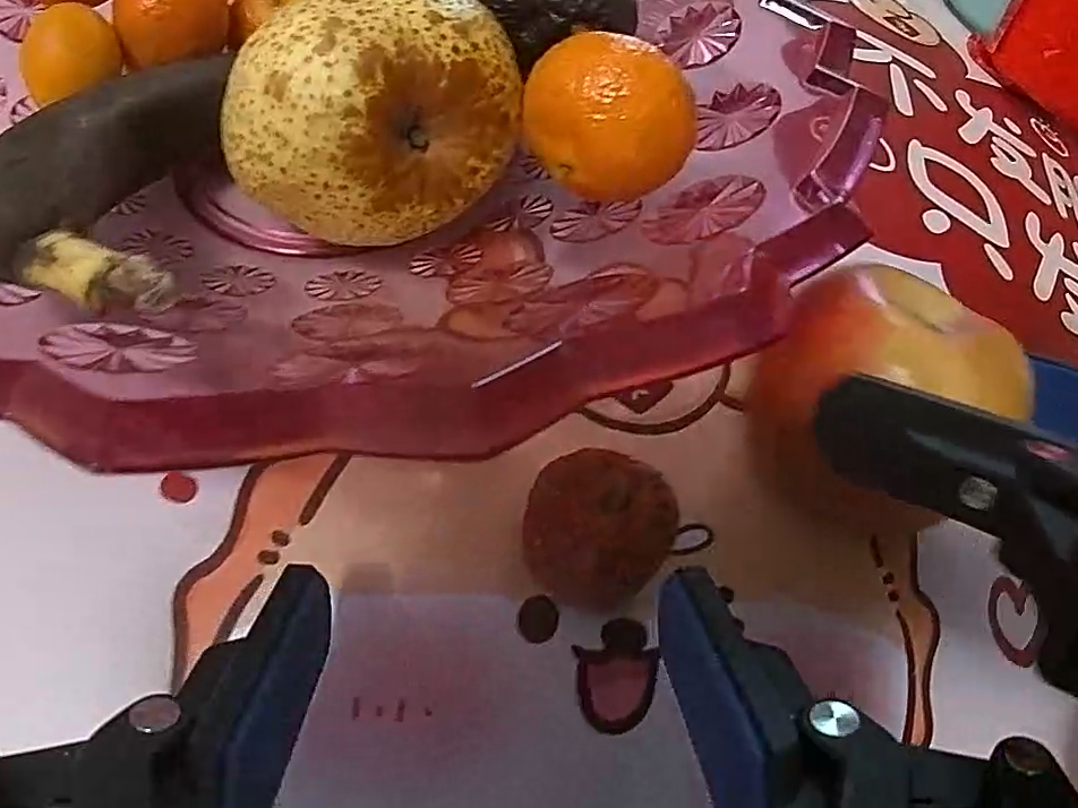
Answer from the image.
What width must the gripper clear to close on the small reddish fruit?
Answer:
3.2 cm
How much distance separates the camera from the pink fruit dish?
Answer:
8.7 cm
